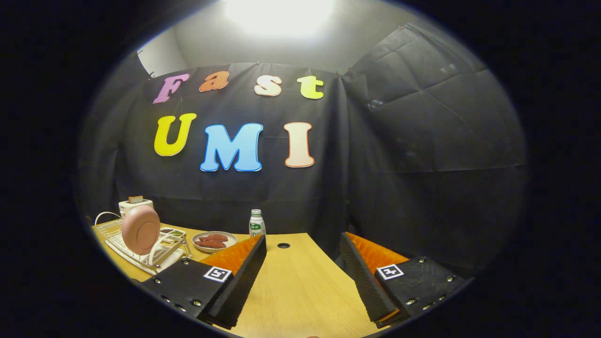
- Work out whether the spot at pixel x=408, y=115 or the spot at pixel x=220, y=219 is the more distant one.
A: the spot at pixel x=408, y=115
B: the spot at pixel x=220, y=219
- B: the spot at pixel x=220, y=219
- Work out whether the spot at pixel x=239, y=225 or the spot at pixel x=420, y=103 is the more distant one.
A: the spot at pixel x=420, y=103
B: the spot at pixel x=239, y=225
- B: the spot at pixel x=239, y=225
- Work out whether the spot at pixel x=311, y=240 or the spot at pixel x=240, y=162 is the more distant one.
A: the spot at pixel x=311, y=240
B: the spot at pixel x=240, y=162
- B: the spot at pixel x=240, y=162
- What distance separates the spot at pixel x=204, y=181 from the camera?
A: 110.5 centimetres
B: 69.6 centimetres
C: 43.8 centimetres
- B: 69.6 centimetres
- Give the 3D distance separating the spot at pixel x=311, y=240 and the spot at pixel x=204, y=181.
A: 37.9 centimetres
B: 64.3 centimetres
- B: 64.3 centimetres
